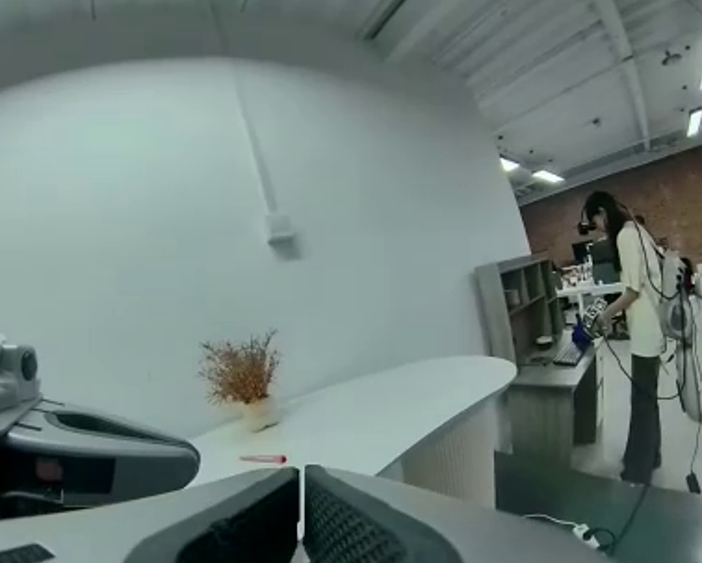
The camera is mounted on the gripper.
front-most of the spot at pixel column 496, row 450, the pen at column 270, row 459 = the pen at column 270, row 459
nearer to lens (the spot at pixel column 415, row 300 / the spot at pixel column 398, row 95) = the spot at pixel column 415, row 300
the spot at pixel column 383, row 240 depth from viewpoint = 1.25 m
